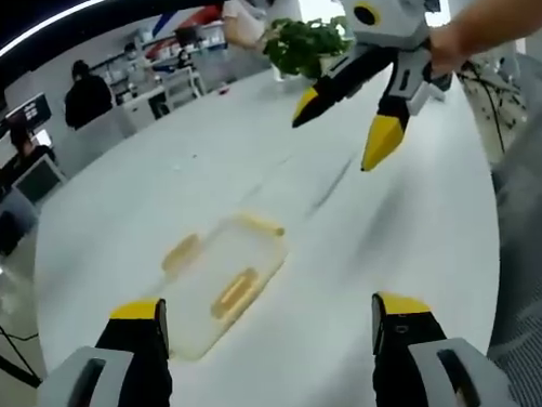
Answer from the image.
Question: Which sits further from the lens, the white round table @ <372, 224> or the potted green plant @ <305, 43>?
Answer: the potted green plant

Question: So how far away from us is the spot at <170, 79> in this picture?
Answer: 242.1cm

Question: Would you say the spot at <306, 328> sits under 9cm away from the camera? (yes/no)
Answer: no

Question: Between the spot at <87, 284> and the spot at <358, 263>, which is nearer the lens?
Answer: the spot at <358, 263>

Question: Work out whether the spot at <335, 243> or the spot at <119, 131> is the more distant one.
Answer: the spot at <119, 131>

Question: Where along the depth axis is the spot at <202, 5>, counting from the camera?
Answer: 349.6cm

